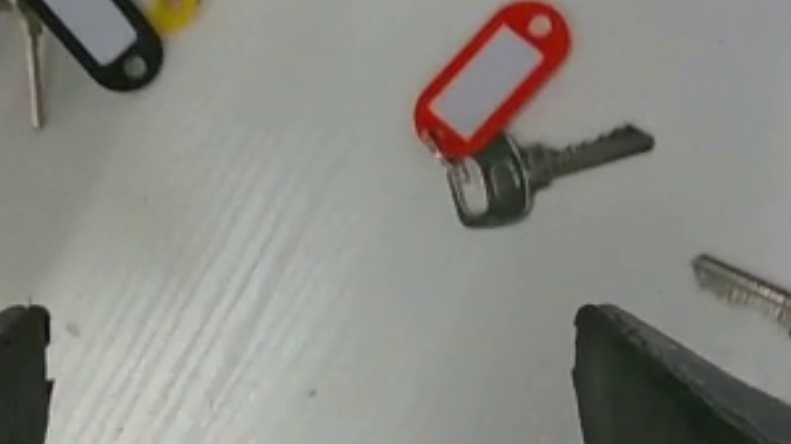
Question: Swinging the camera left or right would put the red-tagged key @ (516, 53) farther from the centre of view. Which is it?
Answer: Left

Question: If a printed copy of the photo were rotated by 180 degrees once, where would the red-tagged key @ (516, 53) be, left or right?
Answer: Left

